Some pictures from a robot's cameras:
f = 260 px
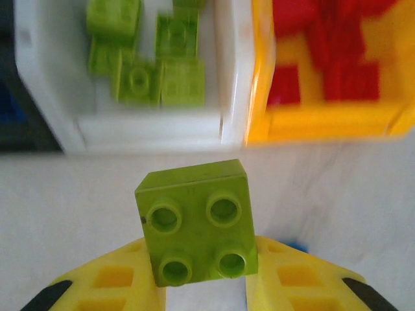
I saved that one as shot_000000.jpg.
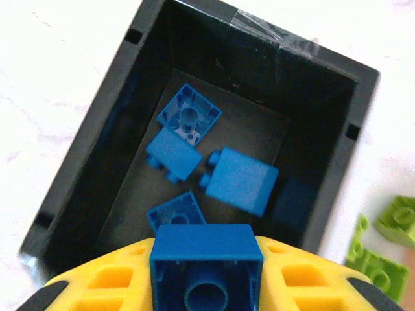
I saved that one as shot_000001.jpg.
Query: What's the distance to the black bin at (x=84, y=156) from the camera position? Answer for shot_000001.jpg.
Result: about 11.2 centimeters
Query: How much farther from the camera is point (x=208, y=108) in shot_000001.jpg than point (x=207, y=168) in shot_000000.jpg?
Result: 8.8 centimeters
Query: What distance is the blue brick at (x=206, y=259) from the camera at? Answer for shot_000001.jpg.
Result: about 6.8 centimeters
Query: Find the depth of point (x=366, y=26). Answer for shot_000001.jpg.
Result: about 21.5 centimeters
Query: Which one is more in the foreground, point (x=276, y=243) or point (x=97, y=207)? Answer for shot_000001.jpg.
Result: point (x=276, y=243)
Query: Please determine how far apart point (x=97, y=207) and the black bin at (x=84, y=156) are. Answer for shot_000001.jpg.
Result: about 5.0 centimeters
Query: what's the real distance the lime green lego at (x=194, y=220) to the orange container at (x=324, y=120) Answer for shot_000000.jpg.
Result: about 13.6 centimeters
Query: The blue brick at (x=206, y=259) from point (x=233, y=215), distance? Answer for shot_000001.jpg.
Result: about 12.2 centimeters
